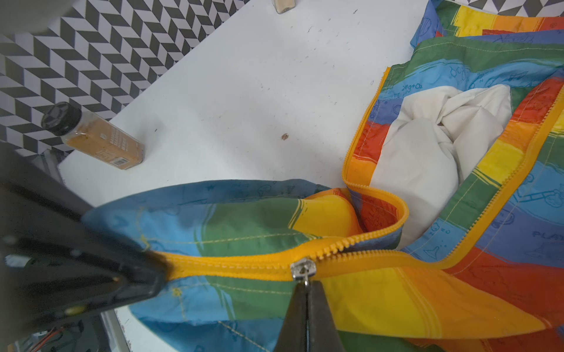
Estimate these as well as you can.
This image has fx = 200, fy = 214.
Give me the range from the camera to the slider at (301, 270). Approximately 3.4 in.
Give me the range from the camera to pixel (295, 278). Approximately 3.4 in.
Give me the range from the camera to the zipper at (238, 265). Approximately 3.8 in.
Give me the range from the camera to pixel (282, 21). Approximately 18.3 in.
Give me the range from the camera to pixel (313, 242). Approximately 3.9 in.
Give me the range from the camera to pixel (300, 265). Approximately 3.5 in.
